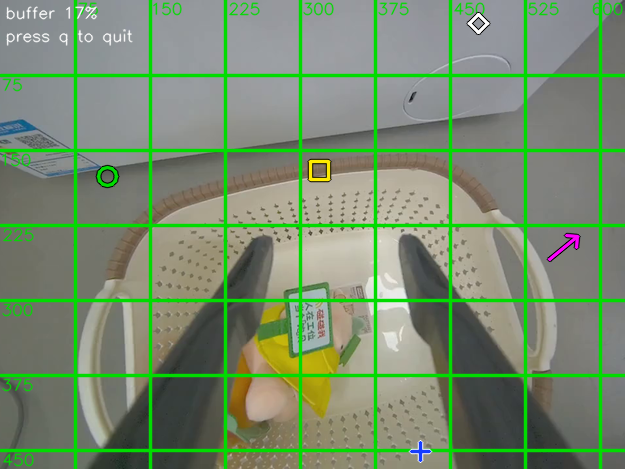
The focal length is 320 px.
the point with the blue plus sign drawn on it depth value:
0.256 m
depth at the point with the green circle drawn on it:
0.433 m
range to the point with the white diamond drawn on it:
0.240 m
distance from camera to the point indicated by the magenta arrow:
0.375 m
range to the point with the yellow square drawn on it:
0.251 m
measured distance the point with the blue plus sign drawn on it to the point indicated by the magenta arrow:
0.328 m
